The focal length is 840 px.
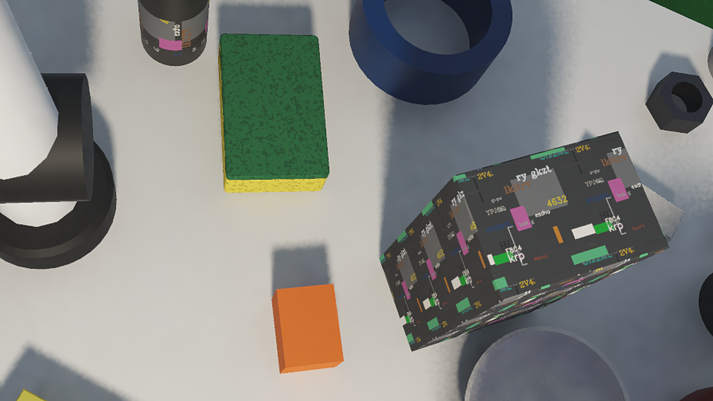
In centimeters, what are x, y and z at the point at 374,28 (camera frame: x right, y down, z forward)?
(1.2, -11.3, 55.2)

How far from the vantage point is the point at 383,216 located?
1.852 feet

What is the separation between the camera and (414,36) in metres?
0.61

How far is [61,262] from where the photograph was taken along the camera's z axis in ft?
1.64

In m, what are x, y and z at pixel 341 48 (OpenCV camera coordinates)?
(-0.010, -0.108, 0.598)

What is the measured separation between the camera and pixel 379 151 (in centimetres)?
57.8

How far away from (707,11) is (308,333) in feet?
4.06

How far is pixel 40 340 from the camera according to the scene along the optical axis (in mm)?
497

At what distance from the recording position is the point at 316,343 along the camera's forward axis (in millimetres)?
499

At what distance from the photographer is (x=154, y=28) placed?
20.68 inches

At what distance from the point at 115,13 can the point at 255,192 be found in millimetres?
157

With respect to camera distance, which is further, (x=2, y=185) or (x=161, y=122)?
(x=161, y=122)

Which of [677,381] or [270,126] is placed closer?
[270,126]

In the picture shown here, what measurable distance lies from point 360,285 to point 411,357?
0.06 meters

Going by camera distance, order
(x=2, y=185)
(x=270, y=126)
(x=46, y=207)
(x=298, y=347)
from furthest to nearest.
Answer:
(x=270, y=126) > (x=298, y=347) > (x=46, y=207) > (x=2, y=185)

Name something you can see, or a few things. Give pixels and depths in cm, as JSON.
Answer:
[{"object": "sponge", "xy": [272, 113], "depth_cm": 53.7}, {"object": "block", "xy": [306, 328], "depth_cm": 50.0}, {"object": "box", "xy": [520, 239], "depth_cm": 39.8}, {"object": "nut", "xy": [690, 97], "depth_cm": 63.3}]

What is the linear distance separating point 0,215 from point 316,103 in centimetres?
20.1

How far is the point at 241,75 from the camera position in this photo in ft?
1.77
